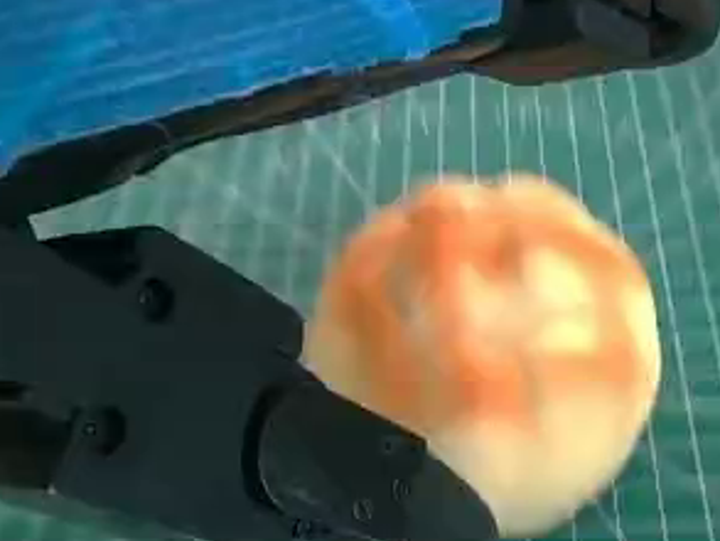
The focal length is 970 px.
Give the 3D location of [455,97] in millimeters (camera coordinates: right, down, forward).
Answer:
(30, -52, 294)

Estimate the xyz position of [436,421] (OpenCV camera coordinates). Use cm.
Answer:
(1.3, 2.6, 16.6)

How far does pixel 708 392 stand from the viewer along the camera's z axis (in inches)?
8.45

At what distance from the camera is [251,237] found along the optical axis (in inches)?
10.50

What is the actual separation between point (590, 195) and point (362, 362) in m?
0.109

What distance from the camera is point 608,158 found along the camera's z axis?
0.269m

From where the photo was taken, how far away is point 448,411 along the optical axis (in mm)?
166

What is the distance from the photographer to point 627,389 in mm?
174

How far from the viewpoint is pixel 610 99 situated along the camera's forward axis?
0.937ft

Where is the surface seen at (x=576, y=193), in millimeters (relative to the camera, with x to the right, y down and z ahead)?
(60, -21, 262)

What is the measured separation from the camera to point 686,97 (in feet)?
0.927

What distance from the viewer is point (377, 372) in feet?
0.576

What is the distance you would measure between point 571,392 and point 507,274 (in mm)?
25

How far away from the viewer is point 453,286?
0.176 m

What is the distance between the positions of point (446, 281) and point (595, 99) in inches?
5.27
